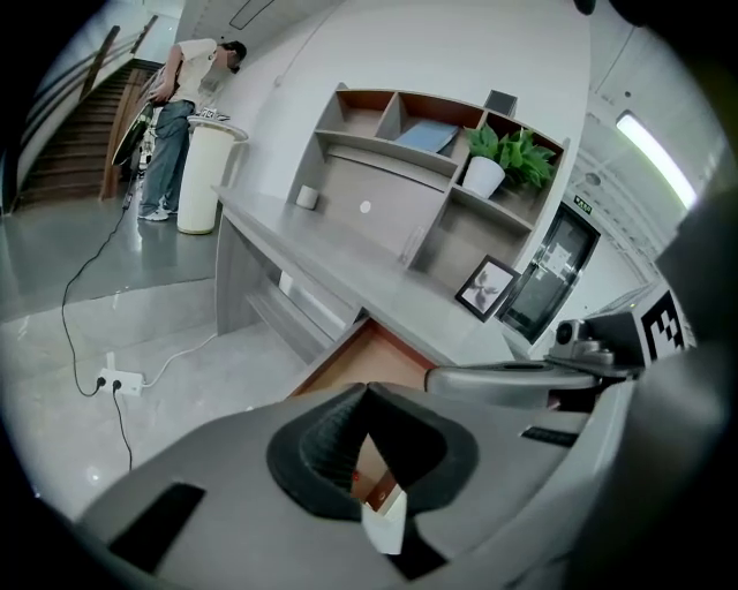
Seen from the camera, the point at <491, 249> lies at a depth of 49.2 cm.
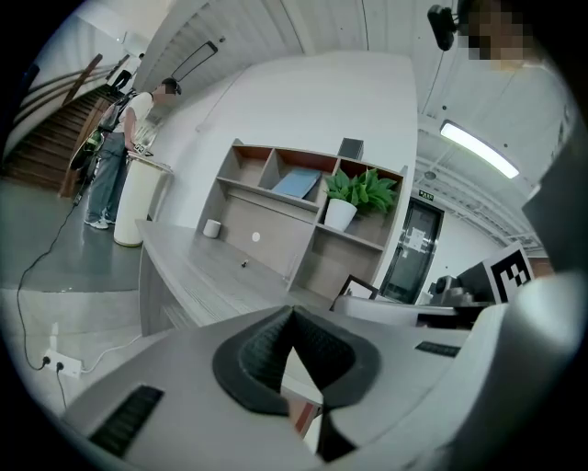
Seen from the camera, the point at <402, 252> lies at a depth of 259.3 cm.
